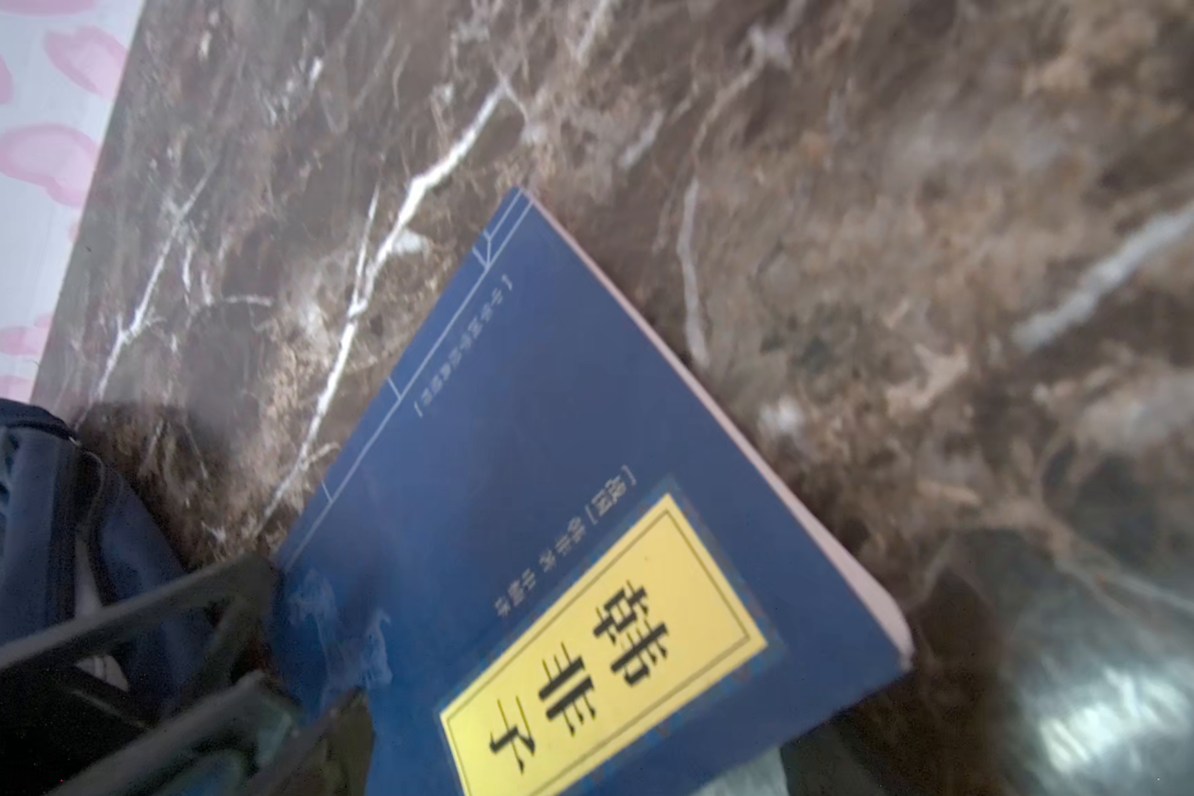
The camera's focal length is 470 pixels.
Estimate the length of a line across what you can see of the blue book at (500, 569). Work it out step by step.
True span ≈ 13.3 cm
Edges: (365, 415), (695, 789)
Apparent span = √((695 − 365)² + (789 − 415)²) = 499 px
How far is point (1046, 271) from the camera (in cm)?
8.0
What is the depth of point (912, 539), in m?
0.089
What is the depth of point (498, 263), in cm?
12.9
